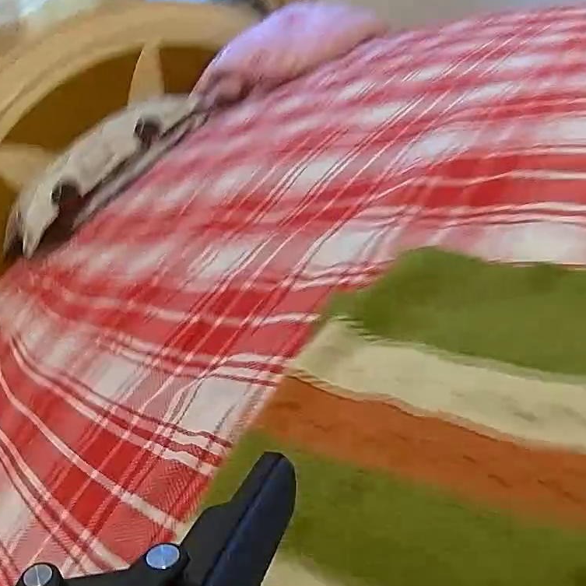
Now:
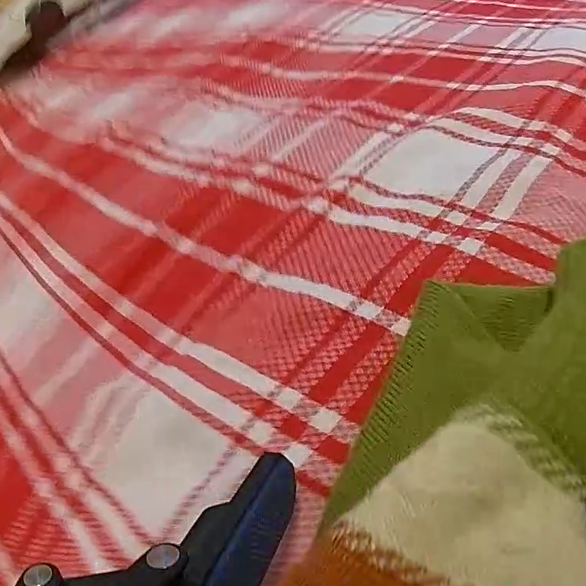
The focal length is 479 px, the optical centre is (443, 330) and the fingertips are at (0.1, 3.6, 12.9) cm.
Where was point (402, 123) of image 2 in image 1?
[333, 228]
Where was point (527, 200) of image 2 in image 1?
[391, 249]
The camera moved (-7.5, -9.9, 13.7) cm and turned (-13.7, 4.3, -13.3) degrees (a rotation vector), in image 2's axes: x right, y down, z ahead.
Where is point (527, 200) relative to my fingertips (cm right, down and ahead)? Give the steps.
Same point in image 1: (391, 249)
Lens distortion: small
Without the rotation = (391, 249) rotated by (13.7, -4.3, 13.3) degrees = (385, 108)
Disparity in x = 385 − 527 = -142 px
Pixels from centre = 385 − 443 = -58 px
Depth = (focal length × move right − pixels from centre × move ahead) ÷ disparity = (479 × (-7.5) − (-58) × 13.7) ÷ (-142) = (-3592.5 − (-794.6)) ÷ (-142) = -2797.9 ÷ (-142) = 19.7 cm
Right of the camera ≈ 3.6 cm
Down from the camera ≈ -5.5 cm
Offset = (right, down, depth) − fingertips = (3.6, -5.5, 19.7) − (0.1, 3.6, 12.9) = (3.5, -9.1, 6.8) cm
Would the fingertips close on that exact spot? no
